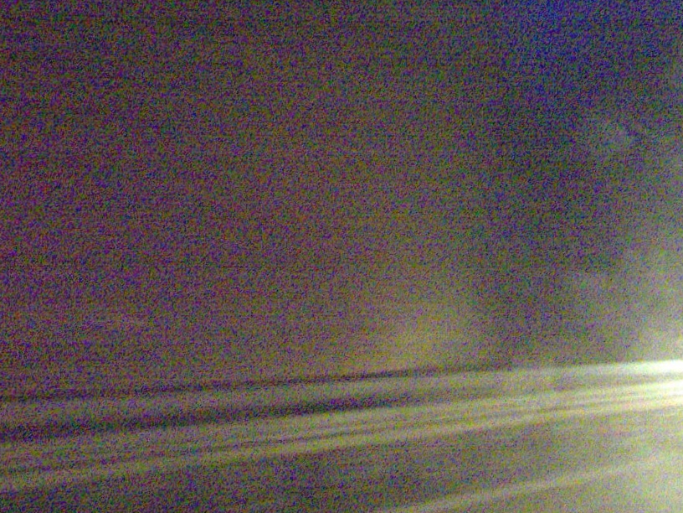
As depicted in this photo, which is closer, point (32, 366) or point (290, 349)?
point (32, 366)

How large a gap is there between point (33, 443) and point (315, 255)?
9.54 feet

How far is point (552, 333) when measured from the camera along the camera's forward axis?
41.7 feet

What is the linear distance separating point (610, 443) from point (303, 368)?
12.5 feet

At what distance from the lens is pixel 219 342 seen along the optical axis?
6.92m

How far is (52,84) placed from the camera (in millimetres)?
6426

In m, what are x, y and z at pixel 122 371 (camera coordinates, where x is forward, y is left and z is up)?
(6.42, 1.62, -0.84)

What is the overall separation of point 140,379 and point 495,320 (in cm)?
845

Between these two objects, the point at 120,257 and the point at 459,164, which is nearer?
the point at 120,257

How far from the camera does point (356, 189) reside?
7.87 m

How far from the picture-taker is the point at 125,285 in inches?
258

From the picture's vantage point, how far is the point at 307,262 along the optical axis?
7501 mm

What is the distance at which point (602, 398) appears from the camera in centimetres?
888

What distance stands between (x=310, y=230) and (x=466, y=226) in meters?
4.25

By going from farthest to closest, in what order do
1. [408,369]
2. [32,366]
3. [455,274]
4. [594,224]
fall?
1. [594,224]
2. [455,274]
3. [408,369]
4. [32,366]

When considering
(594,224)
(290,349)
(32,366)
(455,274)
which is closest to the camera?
(32,366)

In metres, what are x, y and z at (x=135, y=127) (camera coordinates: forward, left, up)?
(6.74, 1.57, 0.94)

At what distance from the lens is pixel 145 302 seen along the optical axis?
6.64 m

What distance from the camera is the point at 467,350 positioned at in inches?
411

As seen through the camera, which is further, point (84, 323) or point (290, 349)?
point (290, 349)

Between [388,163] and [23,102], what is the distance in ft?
10.8

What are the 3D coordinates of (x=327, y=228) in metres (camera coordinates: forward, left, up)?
(7.67, 0.10, 0.24)

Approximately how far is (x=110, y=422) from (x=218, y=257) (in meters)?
1.58
